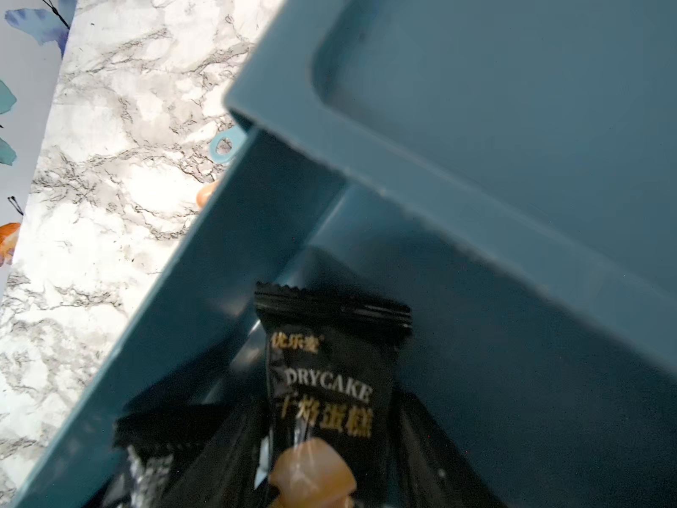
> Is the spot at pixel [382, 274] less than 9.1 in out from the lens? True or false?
True.
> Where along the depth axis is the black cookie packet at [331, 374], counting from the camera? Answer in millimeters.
Roughly 82 mm.
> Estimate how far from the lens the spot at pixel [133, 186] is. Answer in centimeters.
Roughly 31.8 cm.
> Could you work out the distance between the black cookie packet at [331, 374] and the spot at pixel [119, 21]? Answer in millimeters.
Roughly 511 mm.
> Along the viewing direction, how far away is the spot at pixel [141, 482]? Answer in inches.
Roughly 3.0 in.
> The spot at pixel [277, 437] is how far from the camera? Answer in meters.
Roughly 0.079 m.
